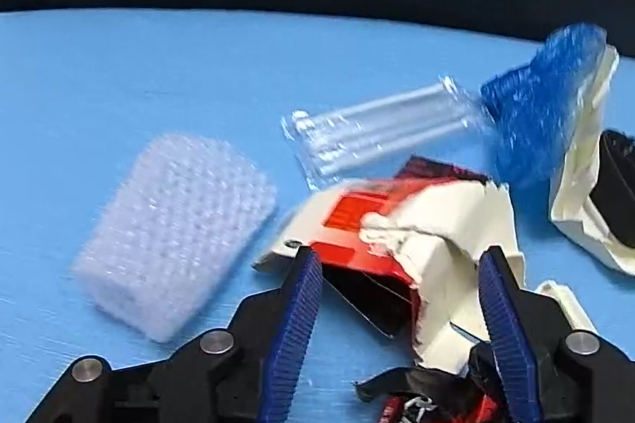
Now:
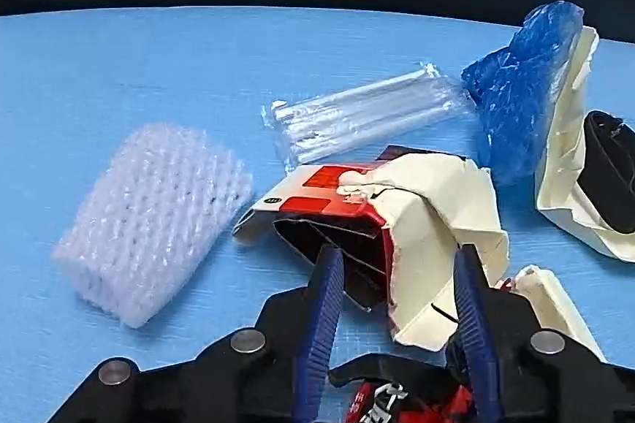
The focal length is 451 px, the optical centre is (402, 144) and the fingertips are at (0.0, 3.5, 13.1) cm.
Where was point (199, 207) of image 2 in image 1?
[225, 220]
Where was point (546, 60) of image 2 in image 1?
[569, 80]
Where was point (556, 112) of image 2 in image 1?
[575, 126]
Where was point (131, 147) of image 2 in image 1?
[153, 157]
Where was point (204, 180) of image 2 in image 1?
[229, 193]
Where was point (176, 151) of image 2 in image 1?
[200, 162]
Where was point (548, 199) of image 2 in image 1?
[561, 210]
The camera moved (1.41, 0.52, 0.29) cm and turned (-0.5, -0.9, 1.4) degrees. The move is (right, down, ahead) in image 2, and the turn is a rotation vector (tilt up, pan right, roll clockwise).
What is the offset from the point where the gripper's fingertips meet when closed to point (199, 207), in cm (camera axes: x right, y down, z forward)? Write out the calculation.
Same point in image 1: (225, 220)
Lens distortion: too large to triangulate
Depth ≈ 16.1 cm
Right of the camera ≈ -7.9 cm
Down from the camera ≈ 2.4 cm
Offset = (right, down, depth) - fingertips = (-7.9, 2.4, 16.1) - (0.0, 3.5, 13.1) = (-7.9, -1.1, 3.0) cm
If I closed now, would that point be between the fingertips? no
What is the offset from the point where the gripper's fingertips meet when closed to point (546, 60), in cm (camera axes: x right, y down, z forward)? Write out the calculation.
Same point in image 1: (569, 80)
Lens distortion: small
Without the rotation = (569, 80) rotated by (0.5, 0.9, -1.4) degrees = (576, 71)
Disparity in x = 576 - 546 = 30 px
Pixels from centre = 576 - 402 = 174 px
Depth = (focal length × move right - pixels from centre × move ahead) / disparity = (451 × 1.41 - 174 × 0.29) / 30 = (635.91 - 50.46) / 30 = 585.45 / 30 = 19.5 cm
Right of the camera ≈ 6.6 cm
Down from the camera ≈ -3.8 cm
Offset = (right, down, depth) - fingertips = (6.6, -3.8, 19.5) - (0.0, 3.5, 13.1) = (6.6, -7.3, 6.4) cm
If I closed now, would that point be between the fingertips? no
